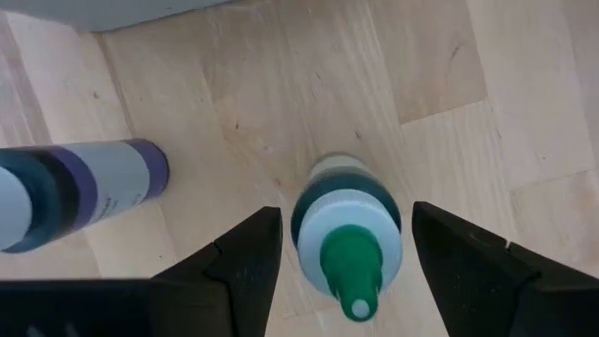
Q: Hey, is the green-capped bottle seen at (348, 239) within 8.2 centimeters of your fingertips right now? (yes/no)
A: yes
